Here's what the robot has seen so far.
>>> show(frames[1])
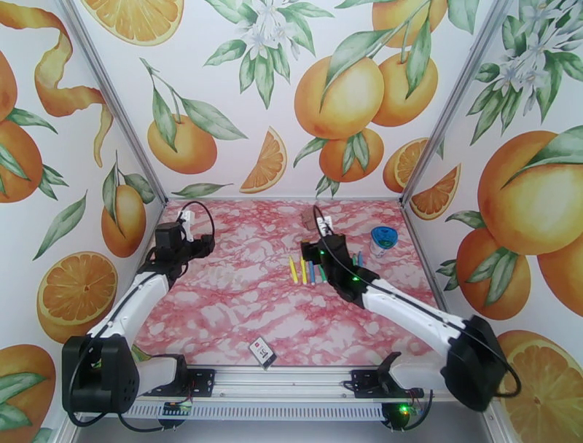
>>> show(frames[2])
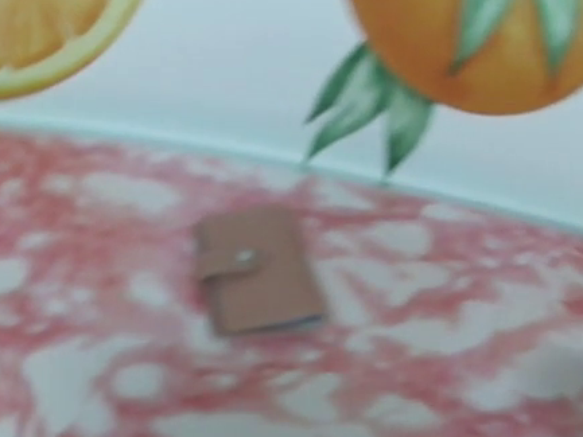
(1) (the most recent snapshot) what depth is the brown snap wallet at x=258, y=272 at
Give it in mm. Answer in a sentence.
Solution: The brown snap wallet at x=258, y=272 sits about 387 mm away.
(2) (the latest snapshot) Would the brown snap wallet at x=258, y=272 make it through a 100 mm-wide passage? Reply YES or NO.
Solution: YES
